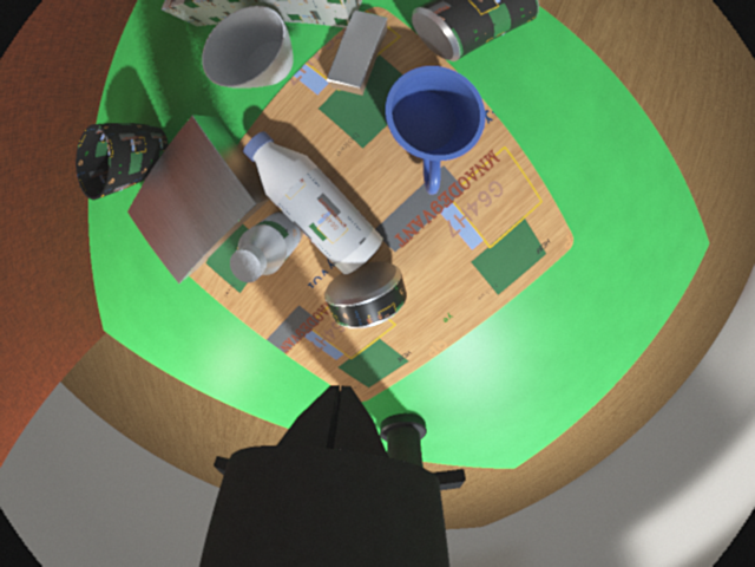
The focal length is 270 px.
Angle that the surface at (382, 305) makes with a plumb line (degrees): 62 deg
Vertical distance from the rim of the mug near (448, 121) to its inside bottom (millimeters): 65 millimetres
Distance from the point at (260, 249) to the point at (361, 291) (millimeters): 102 millimetres
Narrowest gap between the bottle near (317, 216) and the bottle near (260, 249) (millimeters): 5 millimetres
